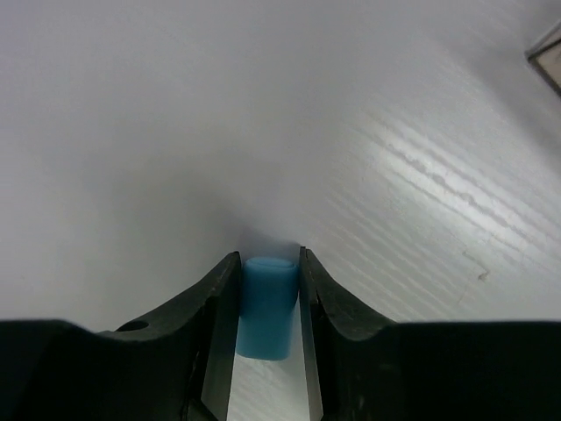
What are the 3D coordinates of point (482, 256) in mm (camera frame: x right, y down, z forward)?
(85, 18, 146)

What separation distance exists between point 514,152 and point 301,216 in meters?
0.091

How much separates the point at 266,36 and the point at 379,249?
10.0cm

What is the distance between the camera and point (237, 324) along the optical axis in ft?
0.417

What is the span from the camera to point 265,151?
0.146 meters

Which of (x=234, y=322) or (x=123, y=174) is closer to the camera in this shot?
(x=234, y=322)

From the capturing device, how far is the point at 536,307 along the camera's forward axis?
14.7cm

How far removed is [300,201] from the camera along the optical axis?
0.484 ft

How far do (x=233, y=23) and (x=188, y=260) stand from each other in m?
0.102

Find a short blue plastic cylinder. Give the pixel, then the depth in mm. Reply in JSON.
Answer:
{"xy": [266, 307], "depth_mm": 132}

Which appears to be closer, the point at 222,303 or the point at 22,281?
the point at 222,303

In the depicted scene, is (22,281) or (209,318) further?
(22,281)

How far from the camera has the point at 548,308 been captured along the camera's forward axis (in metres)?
0.147

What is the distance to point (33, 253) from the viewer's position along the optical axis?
158 millimetres

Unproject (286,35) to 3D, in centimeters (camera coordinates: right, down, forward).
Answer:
(0.2, -7.2, 13.9)

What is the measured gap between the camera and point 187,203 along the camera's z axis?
0.151 m

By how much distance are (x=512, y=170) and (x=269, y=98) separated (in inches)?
4.10

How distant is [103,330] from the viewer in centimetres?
16.0
